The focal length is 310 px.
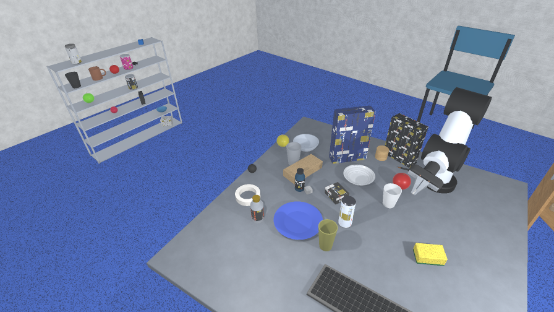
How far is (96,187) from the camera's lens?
2.38 meters

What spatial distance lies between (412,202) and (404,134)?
329mm

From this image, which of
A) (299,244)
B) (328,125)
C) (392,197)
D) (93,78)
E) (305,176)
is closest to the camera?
(299,244)

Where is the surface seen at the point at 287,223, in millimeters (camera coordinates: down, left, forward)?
(271, -44, 1261)

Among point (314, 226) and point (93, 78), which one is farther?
point (93, 78)

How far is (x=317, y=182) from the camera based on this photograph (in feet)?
4.77

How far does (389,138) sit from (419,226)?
48.0cm

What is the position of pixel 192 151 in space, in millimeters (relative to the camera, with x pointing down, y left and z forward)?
(-40, 737, 2722)

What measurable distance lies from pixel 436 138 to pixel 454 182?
361mm

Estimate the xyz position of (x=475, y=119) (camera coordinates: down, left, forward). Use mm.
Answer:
(-128, -706, 1107)

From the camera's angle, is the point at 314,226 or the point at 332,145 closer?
the point at 314,226

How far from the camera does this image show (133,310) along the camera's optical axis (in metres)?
1.64

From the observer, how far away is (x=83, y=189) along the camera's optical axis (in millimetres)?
2370

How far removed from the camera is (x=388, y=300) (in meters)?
0.99

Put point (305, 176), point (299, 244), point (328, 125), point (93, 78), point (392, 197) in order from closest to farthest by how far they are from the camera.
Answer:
point (299, 244) < point (392, 197) < point (305, 176) < point (328, 125) < point (93, 78)

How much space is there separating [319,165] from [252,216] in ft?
1.45

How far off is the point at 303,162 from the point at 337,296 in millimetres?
655

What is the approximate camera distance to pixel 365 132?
1.47 metres

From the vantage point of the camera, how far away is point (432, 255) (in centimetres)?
109.1

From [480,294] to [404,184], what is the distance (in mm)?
487

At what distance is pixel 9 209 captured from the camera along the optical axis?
2217mm

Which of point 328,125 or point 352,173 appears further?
point 328,125

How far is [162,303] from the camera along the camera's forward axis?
1.66 m
